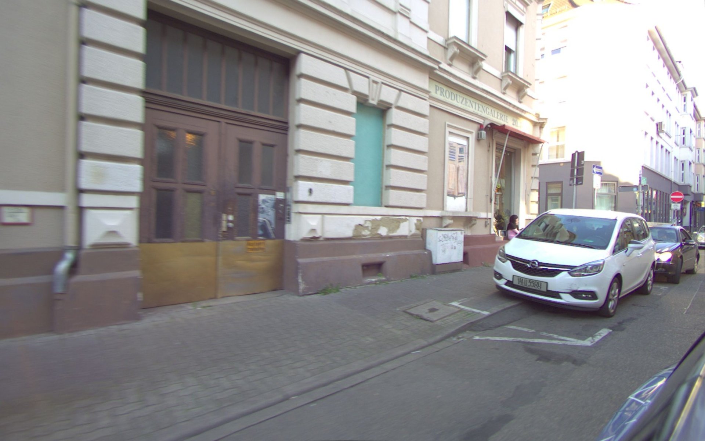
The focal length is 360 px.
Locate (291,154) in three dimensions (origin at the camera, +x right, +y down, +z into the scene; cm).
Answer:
(-95, -102, 621)

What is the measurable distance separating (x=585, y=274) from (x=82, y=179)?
269 inches

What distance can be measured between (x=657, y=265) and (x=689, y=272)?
4378mm

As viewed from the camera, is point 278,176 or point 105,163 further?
point 278,176

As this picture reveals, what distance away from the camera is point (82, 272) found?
4124mm

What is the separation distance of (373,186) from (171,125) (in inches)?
157

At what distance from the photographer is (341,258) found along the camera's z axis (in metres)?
6.60

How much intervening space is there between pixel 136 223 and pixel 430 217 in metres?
6.30

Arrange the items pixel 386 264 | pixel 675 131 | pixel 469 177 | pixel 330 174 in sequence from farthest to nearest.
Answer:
pixel 675 131 → pixel 469 177 → pixel 386 264 → pixel 330 174

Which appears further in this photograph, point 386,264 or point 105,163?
point 386,264

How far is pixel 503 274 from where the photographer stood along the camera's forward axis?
6.33 m

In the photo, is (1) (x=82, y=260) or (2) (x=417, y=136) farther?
(2) (x=417, y=136)

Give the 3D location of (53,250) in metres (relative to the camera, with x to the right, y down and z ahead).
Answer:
(-3.29, 0.37, 4.07)

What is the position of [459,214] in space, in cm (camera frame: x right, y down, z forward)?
(294, -3, 960)

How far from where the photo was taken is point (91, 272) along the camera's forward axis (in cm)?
418

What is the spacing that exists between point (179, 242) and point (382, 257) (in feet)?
12.4

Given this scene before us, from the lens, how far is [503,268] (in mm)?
6283

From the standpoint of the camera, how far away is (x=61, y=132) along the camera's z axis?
4.12 m

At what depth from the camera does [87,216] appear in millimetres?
4216

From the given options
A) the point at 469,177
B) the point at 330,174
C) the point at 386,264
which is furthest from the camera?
the point at 469,177

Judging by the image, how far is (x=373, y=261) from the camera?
280 inches

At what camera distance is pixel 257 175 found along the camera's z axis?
234 inches

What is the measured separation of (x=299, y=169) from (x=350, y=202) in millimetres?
1277
